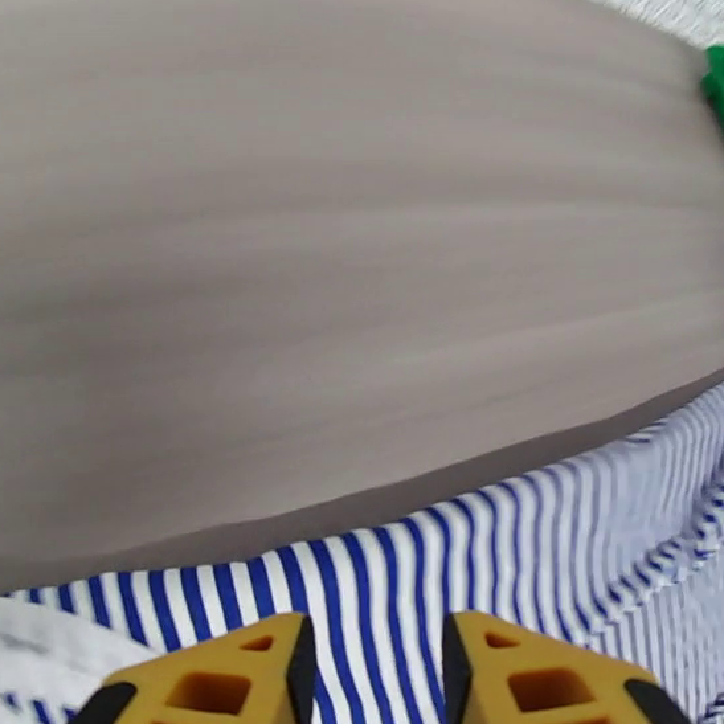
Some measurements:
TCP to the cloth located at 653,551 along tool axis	0.10 m
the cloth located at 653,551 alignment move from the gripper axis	Right by 0.13 m, then down by 0.09 m
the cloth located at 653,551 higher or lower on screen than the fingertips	Higher
